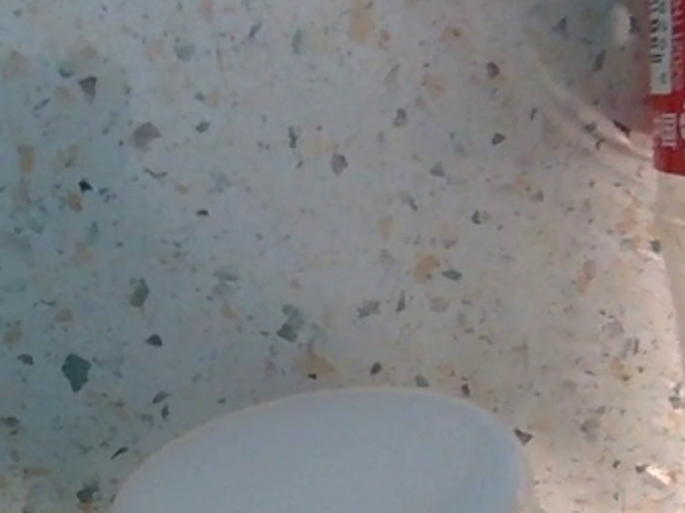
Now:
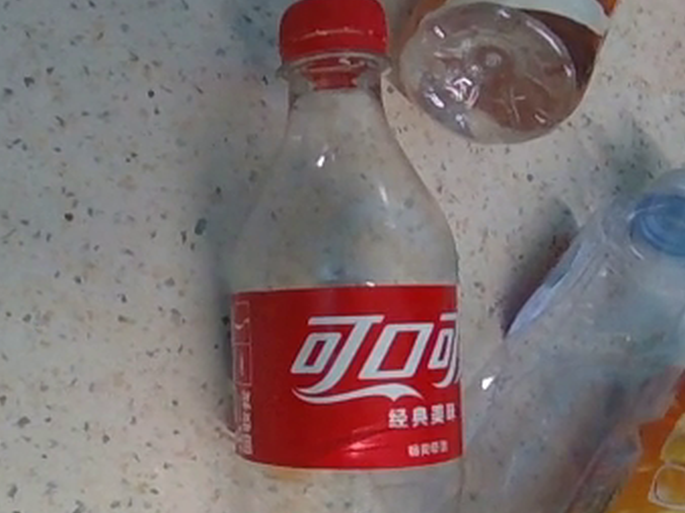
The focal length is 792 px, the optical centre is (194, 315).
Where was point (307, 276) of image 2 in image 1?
out of view
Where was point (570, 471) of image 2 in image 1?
out of view
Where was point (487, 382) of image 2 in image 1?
out of view
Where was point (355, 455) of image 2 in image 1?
out of view
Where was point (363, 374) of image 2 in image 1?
out of view
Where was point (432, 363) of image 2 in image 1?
out of view
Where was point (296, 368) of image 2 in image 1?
out of view
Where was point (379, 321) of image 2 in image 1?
out of view
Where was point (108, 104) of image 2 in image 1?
out of view
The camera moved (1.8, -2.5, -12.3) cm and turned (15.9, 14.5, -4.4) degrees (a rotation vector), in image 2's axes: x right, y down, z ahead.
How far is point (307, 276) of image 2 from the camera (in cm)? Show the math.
In image 1: out of view, so can't triangulate
Estimated depth ≈ 19.9 cm
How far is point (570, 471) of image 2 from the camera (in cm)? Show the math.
In image 1: out of view, so can't triangulate
Estimated depth ≈ 26.3 cm
